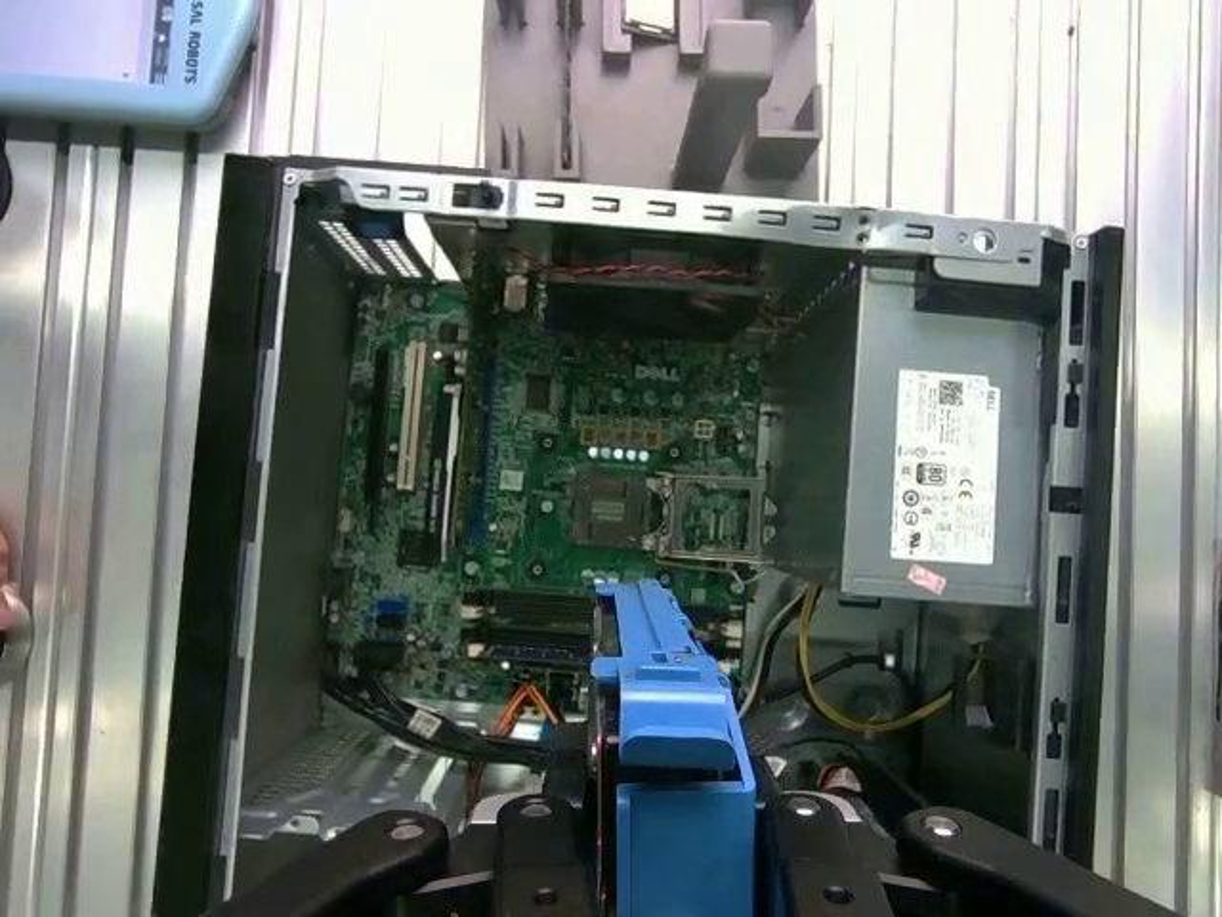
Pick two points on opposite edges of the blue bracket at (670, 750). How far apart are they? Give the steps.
Real size ~ 2.0 cm
Edges: (620, 756), (743, 743)
Apparent size = sqrt((743 - 620)**2 + (756 - 743)**2) = 124 px
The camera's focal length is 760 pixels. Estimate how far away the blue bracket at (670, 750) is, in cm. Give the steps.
Distance from the camera = focal length * real size / apparent size = 760 * 2.0 / 124 = 12.3 cm
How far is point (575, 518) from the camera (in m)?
0.443
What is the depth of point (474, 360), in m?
0.390
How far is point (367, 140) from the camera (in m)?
0.475
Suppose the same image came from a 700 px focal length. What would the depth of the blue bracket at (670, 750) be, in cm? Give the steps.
Distance from the camera = focal length * real size / apparent size = 700 * 2.0 / 124 = 11.3 cm
